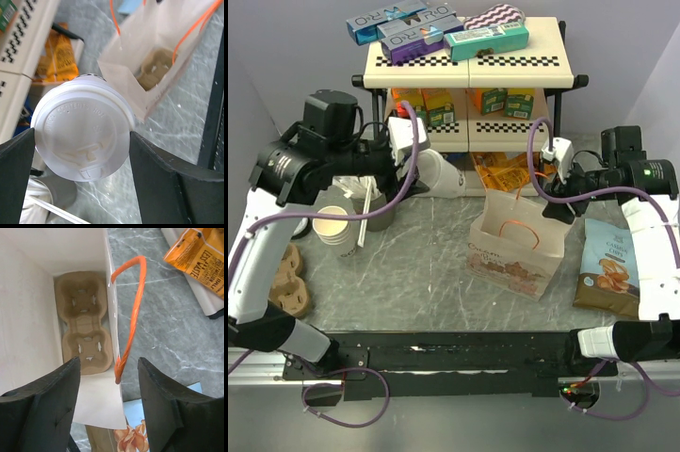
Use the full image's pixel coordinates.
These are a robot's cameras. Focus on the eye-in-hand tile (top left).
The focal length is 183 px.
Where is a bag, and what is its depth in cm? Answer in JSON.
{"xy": [161, 61], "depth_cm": 55.5}
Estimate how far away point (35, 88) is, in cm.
64.1
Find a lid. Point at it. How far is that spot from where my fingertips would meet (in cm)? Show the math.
Where the fingertips would meet: at (83, 134), depth ≈ 14.9 cm
Lid: at (81, 130), depth ≈ 14.6 cm
Forward = object depth - fingertip depth = 14.6 - 14.9 = -0.3 cm
Right of the fingertips ≈ -0.1 cm
Down from the fingertips ≈ -0.4 cm
Straight-line distance = sqrt(forward^2 + right^2 + down^2) = sqrt((-0.3)^2 + (-0.1)^2 + (-0.4)^2) = 0.5 cm
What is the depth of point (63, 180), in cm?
50.5
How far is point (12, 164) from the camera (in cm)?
10.1
